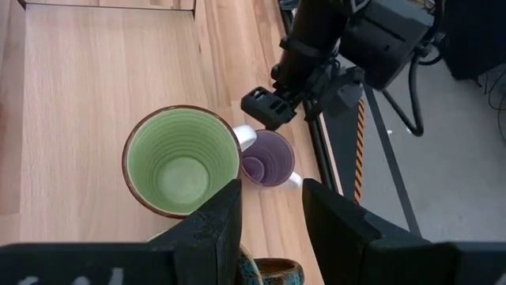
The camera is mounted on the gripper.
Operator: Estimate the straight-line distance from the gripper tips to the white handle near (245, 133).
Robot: approx. 16.0 centimeters
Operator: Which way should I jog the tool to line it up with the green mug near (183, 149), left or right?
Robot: left
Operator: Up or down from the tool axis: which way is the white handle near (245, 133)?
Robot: down
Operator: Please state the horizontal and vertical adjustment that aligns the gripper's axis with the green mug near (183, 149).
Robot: 7.6 centimeters to the left, 3.7 centimeters down
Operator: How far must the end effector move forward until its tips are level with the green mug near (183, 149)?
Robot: approx. 13.8 centimeters
